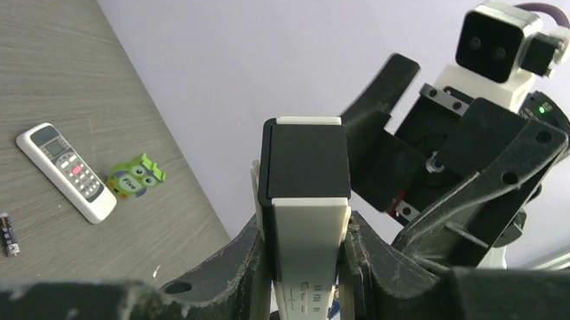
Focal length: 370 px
Prompt: Any idea how far the green owl toy at (136, 175) is from the white remote at (42, 143)? Use a full sentence.
Response: Measured in 3D, the distance from the green owl toy at (136, 175) to the white remote at (42, 143) is 12.2 centimetres.

Prompt: Tell me the distance from the camera to the green owl toy at (136, 175). Use a full sentence.
Response: From the viewpoint of this photo, the green owl toy at (136, 175) is 52.9 centimetres away.

Prompt: I'd like the real length of the white remote at (42, 143), please. Use a full sentence.
Response: Taking its longest dimension, the white remote at (42, 143) measures about 13.3 centimetres.

